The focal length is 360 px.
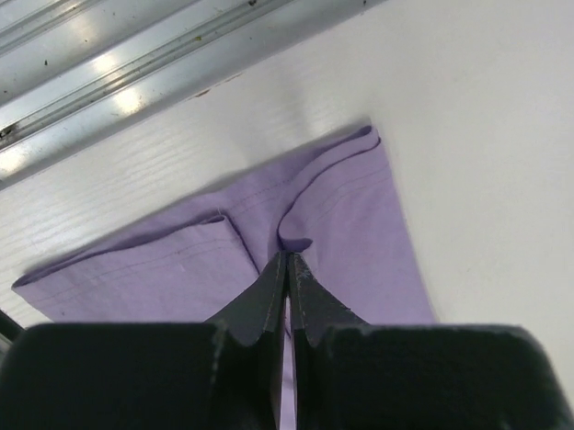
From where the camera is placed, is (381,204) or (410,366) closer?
(410,366)

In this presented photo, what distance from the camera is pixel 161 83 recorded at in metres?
0.186

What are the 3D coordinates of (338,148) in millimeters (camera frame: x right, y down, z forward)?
(28, -36, 194)

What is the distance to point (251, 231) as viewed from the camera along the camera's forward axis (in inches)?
8.28

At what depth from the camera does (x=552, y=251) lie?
0.805 feet

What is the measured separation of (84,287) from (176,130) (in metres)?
0.111

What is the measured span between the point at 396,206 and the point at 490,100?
0.246 feet

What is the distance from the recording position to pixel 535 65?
0.604 feet

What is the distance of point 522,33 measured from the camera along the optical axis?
0.579 ft

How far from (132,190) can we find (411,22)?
0.165 meters

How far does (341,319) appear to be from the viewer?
80mm

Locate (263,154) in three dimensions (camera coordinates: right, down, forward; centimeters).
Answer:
(-1.3, -3.2, 19.4)

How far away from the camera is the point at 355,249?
227 mm

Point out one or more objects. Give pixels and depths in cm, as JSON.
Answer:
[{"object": "aluminium frame rail", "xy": [124, 57], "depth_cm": 18.3}, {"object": "cloth", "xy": [344, 214], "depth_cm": 21.1}]

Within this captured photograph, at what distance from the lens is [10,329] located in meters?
0.248

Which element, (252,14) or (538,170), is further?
(538,170)

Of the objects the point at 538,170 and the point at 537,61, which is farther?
the point at 538,170
